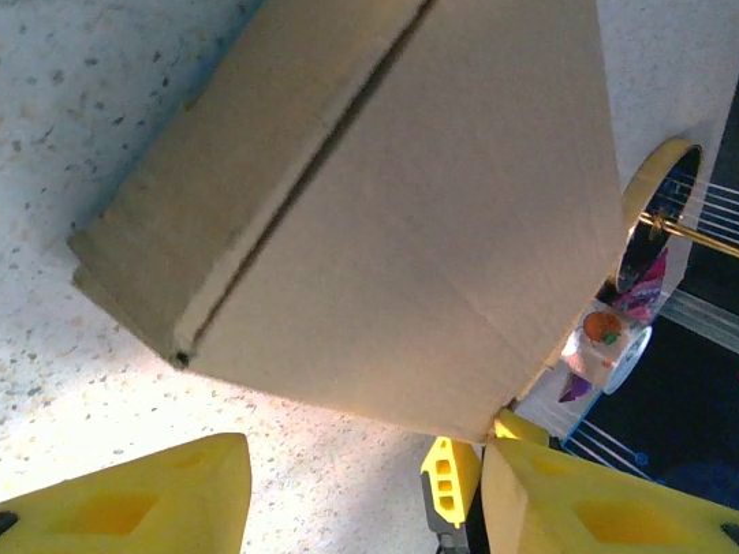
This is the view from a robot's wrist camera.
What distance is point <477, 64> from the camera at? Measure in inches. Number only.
5.4

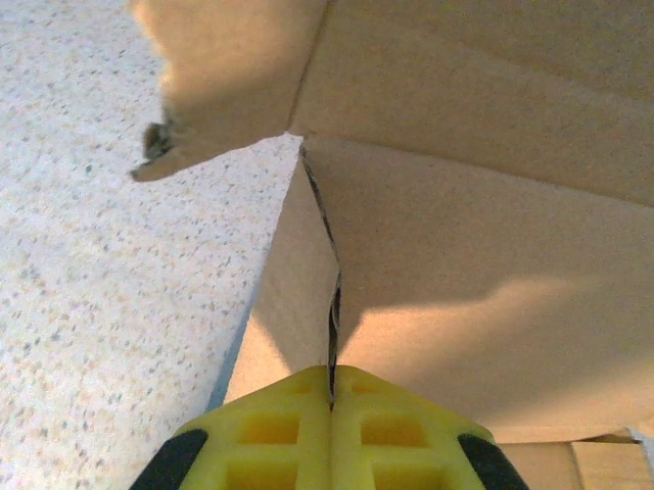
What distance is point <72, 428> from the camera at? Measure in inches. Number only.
7.8

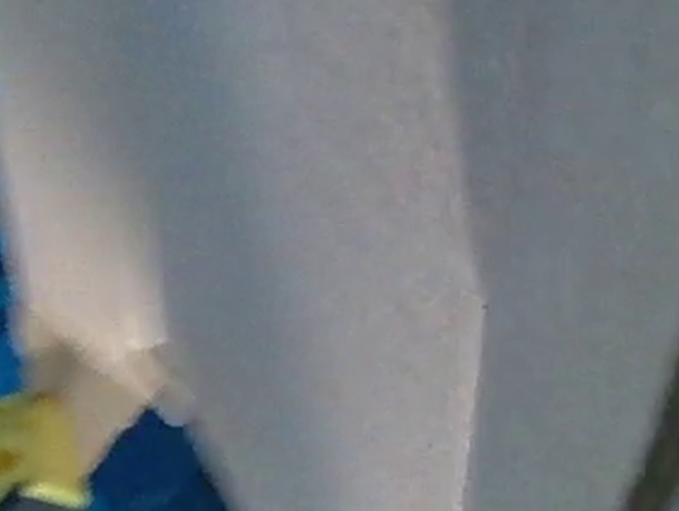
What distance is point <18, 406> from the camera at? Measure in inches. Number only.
13.2

